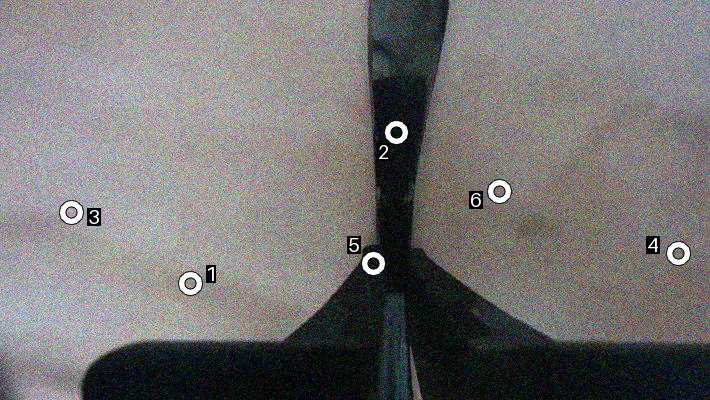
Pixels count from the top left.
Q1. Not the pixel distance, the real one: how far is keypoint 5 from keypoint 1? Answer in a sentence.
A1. The distance separating keypoint 5 and keypoint 1 is roughly 62 mm.

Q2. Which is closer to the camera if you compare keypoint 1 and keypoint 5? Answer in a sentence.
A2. When keypoint 1 and keypoint 5 are compared by distance to the camera, the closer is keypoint 5.

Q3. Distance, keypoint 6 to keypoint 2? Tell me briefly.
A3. Straight-line distance, keypoint 6 to keypoint 2: 32 mm.

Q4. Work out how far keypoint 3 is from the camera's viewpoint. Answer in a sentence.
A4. Along the camera's viewing axis, keypoint 3 is 113 mm out.

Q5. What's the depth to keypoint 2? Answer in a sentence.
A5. The estimated depth of keypoint 2 from the camera is 93 mm.

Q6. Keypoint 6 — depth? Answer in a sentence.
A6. Seen from the camera, keypoint 6 lies at a depth of 95 mm.

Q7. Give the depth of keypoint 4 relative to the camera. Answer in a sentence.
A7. The distance between the lens and keypoint 4 is 94 mm.

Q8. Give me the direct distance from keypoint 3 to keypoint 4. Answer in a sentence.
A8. The 3D distance between keypoint 3 and keypoint 4 comes to 178 mm.

